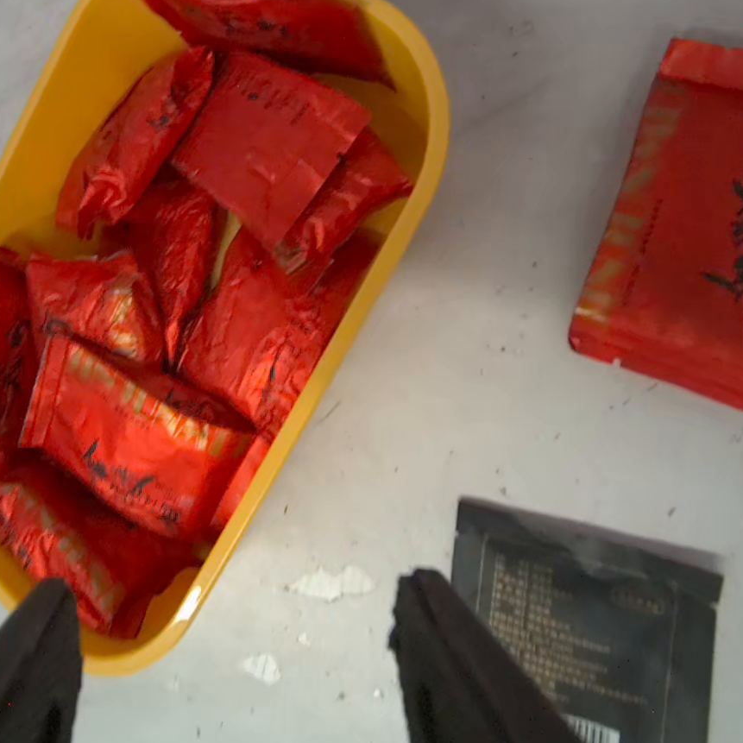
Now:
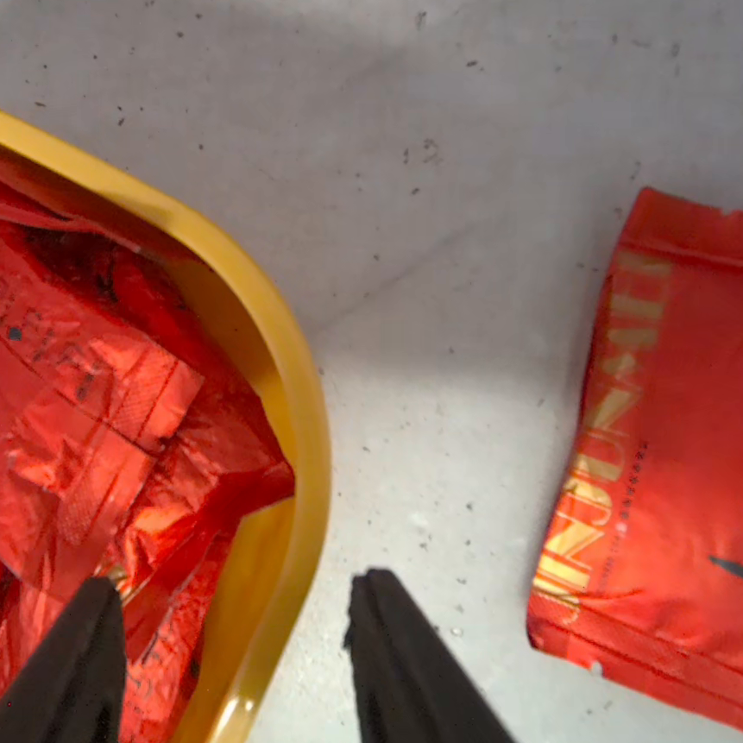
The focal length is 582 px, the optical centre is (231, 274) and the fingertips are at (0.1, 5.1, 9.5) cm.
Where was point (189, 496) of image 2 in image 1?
[349, 201]
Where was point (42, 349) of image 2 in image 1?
[271, 101]
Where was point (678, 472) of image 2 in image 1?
[682, 218]
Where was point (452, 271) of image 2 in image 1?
[536, 106]
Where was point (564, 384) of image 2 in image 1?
[610, 180]
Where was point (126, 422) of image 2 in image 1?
[320, 142]
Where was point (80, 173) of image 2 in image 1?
out of view
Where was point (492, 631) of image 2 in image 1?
[544, 350]
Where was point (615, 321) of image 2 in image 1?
[646, 122]
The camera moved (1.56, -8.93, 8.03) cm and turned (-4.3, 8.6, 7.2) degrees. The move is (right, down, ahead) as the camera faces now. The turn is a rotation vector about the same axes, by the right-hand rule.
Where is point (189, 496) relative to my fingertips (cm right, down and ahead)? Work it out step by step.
Same point in image 1: (349, 201)
Lens distortion: small
Corrected for the turn = (349, 201) rotated by (4.3, -8.6, -7.2) degrees = (249, 149)
Disparity in y = 149 - 496 = -347 px
Pixels from centre = 149 - 274 = -125 px
Depth = (focal length × move down - pixels from centre × move ahead) / disparity = (582 × (-8.93) - (-125) × 8.03) / (-347) = (-5197.26 - (-1003.75)) / (-347) = -4193.51 / (-347) = 12.1 cm
Right of the camera ≈ -0.9 cm
Down from the camera ≈ 4.3 cm
Offset = (right, down, depth) - fingertips = (-0.9, 4.3, 12.1) - (0.1, 5.1, 9.5) = (-1.0, -0.8, 2.6) cm
Is that point where the fingertips would close? no
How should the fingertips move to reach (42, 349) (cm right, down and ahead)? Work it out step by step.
Same point in image 1: (271, 101)
Lens distortion: small, but non-square pixels can throw off triangulation
Depth ≈ 12.7 cm
Right of the camera = (x - centre x) × depth / focal length = (42 - 231) × 12.7 / 582 = -4.1 cm
Down from the camera = (y - centre y) × depth / focal length = (349 - 274) × 12.7 / 582 = 1.6 cm
Offset = (right, down, depth) - fingertips = (-4.1, 1.6, 12.7) - (0.1, 5.1, 9.5) = (-4.2, -3.5, 3.2) cm
Is that point where the fingertips would close? no
